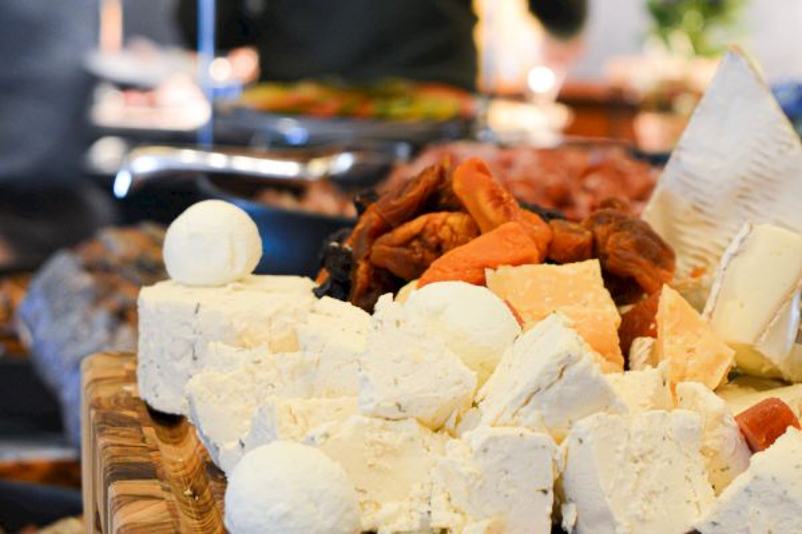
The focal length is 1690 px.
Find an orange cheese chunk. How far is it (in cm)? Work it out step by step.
Position in the image: (564, 299)
Endpoints: (500, 267), (616, 330)
Apparent span = sqrt((616 - 500)^2 + (330 - 267)^2) = 132 px
Physical span: about 4.7 cm
Depth = focal length * physical span / apparent span = 1690 * 4.7 / 132 = 60.2 cm
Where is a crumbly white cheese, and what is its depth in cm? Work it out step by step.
Position in the image: (207, 323)
Endpoints: (138, 361), (310, 281)
Apparent span = sqrt((310 - 138)^2 + (361 - 281)^2) = 190 px
Physical span: about 7.2 cm
Depth = focal length * physical span / apparent span = 1690 * 7.2 / 190 = 64.0 cm
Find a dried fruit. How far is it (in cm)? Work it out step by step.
Position in the image: (484, 255)
Endpoints: (419, 282), (531, 239)
Apparent span = sqrt((531 - 419)^2 + (282 - 239)^2) = 120 px
Physical span: about 4.4 cm
Depth = focal length * physical span / apparent span = 1690 * 4.4 / 120 = 62.0 cm
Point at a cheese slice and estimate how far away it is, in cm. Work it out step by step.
Position in the image: (547, 382)
Endpoints: (477, 399), (599, 370)
Apparent span = sqrt((599 - 477)^2 + (399 - 370)^2) = 125 px
Physical span: about 3.9 cm
Depth = focal length * physical span / apparent span = 1690 * 3.9 / 125 = 52.7 cm
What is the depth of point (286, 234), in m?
0.859
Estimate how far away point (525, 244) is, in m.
0.629
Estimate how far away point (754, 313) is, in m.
0.615
